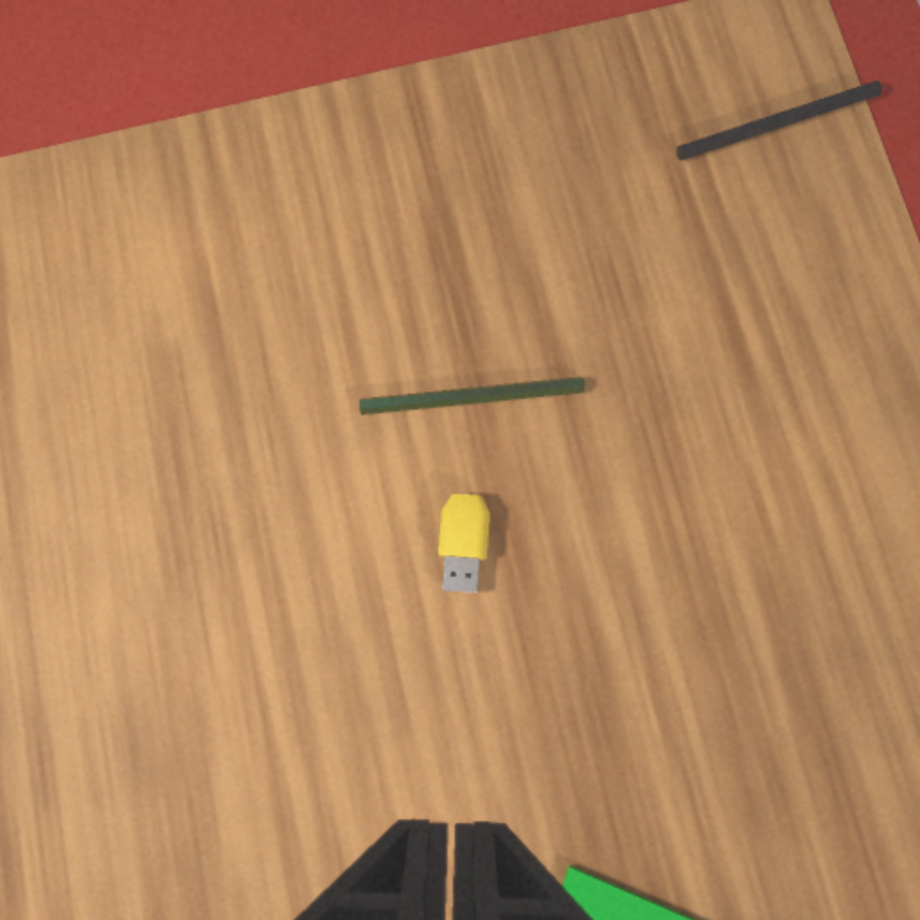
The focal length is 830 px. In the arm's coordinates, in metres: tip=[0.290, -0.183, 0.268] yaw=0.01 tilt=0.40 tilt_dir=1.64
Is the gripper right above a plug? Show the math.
Plug: pixel (462, 541)
Where the gripper would land: (469, 717)
Offset right in the image ≈ -0.003 m
Offset up in the image ≈ 0.059 m
Image right, in the arm's axes = (cos(yaw), sin(yaw)) = (cos(0.01), sin(0.01)) = (1.000, 0.010)
Image up, in the arm's axes = (-sin(yaw), cos(yaw)) = (-0.010, 1.000)
Move = offset right × image right + offset up × image up = -0.003 × (1.000, 0.010) + 0.059 × (-0.010, 1.000) = (-0.004, 0.059) m
Target = tip + move = (0.290, -0.183) + (-0.004, 0.059) = (0.286, -0.124) m
Length of the move = √((-0.004)² + 0.059²) = 0.059 m
Lined up (within 0.02 m)? 0.059 ≥ 0.02, so no
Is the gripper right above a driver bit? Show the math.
Driver bit: pixel (471, 396)
Where the gripper would land: (469, 717)
Offset right in the image ≈ -0.002 m
Offset up in the image ≈ 0.113 m
Image right, in the arm's axes = (cos(yaw), sin(yaw)) = (cos(0.01), sin(0.01)) = (1.000, 0.010)
Image up, in the arm's axes = (-sin(yaw), cos(yaw)) = (-0.010, 1.000)
Move = offset right × image right + offset up × image up = -0.002 × (1.000, 0.010) + 0.113 × (-0.010, 1.000) = (-0.003, 0.113) m
Target = tip + move = (0.290, -0.183) + (-0.003, 0.113) = (0.287, -0.070) m
Length of the move = √((-0.003)² + 0.113²) = 0.113 m
Lined up (within 0.02 m)? 0.113 ≥ 0.02, so no
